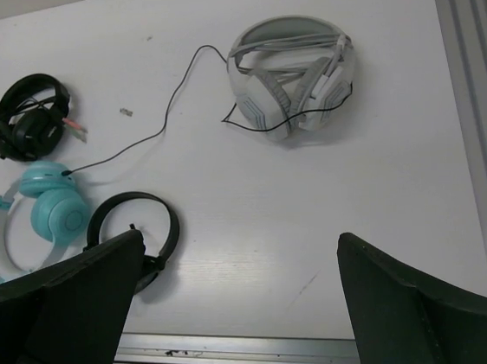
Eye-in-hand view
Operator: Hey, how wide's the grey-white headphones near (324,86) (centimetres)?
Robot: Best guess: 18.1 cm.
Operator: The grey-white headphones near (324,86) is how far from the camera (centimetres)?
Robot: The depth is 44.1 cm.
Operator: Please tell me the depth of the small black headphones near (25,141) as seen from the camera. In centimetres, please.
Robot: 58.9 cm or so.
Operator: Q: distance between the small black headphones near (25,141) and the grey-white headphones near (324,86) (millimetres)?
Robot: 515 mm or so.
